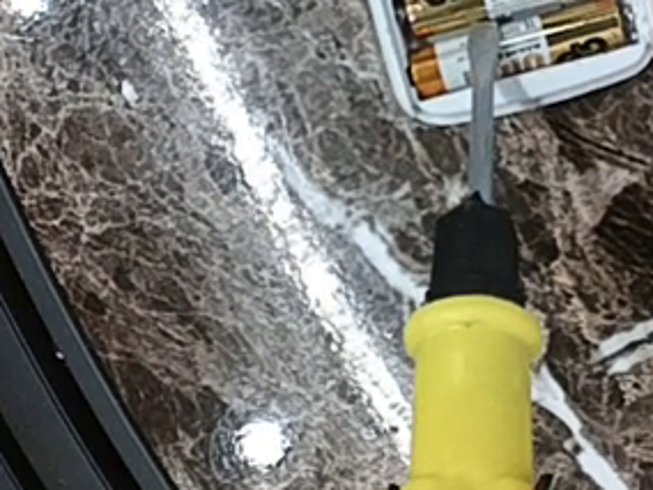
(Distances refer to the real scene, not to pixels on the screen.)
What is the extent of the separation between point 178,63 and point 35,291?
0.070m

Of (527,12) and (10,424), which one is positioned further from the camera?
(10,424)

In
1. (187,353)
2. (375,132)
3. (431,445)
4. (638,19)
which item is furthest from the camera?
(187,353)

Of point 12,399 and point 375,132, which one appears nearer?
point 375,132

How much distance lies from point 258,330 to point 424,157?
0.055m

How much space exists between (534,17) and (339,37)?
0.044m

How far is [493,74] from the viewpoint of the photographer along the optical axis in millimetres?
139

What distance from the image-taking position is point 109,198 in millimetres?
184

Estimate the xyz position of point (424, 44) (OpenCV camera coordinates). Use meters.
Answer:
(0.018, -0.038, 0.146)

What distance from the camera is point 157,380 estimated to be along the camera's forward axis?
191mm

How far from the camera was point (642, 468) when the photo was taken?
6.63 inches

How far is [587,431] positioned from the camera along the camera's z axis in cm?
16.9

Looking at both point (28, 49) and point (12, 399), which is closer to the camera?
point (28, 49)

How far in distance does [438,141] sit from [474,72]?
1.01 inches

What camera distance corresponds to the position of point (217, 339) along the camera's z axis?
0.185 metres

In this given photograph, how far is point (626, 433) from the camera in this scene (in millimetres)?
168

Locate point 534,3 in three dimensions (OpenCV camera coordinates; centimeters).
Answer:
(3.9, -4.5, 13.9)

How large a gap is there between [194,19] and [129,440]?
0.347 ft

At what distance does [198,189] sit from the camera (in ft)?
0.585

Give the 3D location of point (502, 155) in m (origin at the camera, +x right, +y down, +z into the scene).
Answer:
(0.037, -0.019, 0.161)

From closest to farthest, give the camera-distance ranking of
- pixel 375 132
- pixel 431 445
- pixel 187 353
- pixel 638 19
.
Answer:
1. pixel 431 445
2. pixel 638 19
3. pixel 375 132
4. pixel 187 353

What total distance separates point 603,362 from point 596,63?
67mm

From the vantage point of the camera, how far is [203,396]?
189mm
